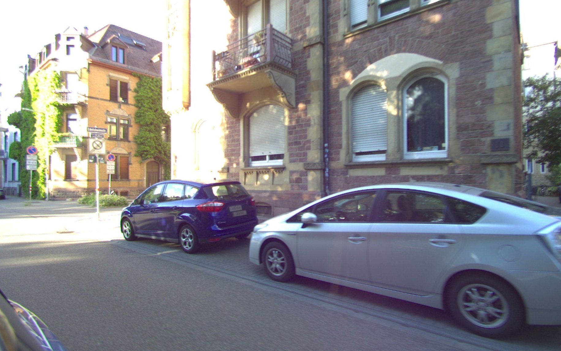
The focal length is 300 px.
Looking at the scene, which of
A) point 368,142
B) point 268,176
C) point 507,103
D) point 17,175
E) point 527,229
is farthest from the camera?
point 17,175

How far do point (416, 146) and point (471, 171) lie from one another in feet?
4.64

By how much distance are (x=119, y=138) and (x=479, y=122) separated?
28.2 metres

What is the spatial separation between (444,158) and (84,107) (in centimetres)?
2798

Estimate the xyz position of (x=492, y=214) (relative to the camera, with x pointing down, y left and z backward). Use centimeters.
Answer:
(39, -220, -316)

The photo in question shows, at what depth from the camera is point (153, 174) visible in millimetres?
29969

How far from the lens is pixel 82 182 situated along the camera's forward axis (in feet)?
83.5

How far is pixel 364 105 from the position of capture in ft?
26.5

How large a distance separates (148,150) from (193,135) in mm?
17783

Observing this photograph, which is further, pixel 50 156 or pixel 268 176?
pixel 50 156

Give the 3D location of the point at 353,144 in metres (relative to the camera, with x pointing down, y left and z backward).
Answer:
(-0.81, -1.98, -8.25)

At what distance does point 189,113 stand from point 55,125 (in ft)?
62.8

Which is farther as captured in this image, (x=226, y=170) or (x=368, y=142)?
(x=226, y=170)

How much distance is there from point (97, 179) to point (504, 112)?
93.2 ft

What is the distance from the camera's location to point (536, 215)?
2870 mm

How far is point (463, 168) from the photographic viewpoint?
6.42 meters

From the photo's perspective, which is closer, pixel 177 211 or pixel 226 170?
pixel 177 211

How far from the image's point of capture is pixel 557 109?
12.7m

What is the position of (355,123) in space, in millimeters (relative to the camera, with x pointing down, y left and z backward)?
(-1356, -2031, -8229)

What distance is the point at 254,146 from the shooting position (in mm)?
10322

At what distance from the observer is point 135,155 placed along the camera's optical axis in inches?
1116

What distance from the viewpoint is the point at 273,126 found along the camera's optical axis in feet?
32.2

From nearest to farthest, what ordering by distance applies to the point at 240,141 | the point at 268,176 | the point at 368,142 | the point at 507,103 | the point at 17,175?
the point at 507,103 < the point at 368,142 < the point at 268,176 < the point at 240,141 < the point at 17,175
